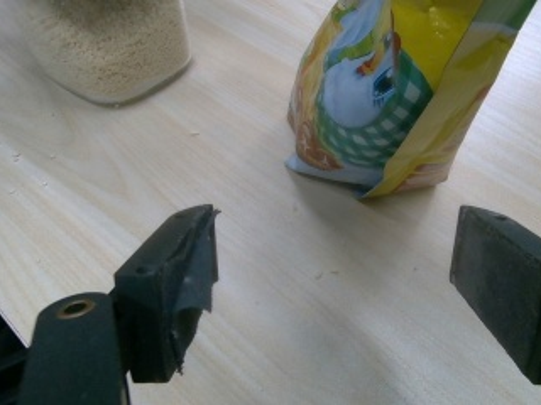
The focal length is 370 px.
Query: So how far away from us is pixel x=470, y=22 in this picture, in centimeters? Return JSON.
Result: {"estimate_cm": 7.1}
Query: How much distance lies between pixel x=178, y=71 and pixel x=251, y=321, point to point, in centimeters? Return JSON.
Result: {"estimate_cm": 15.7}
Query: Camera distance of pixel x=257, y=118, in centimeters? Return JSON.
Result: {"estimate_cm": 20.1}
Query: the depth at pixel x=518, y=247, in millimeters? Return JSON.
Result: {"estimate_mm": 73}
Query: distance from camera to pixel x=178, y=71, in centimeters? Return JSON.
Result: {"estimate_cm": 22.4}
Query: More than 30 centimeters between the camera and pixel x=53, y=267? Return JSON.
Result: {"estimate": false}
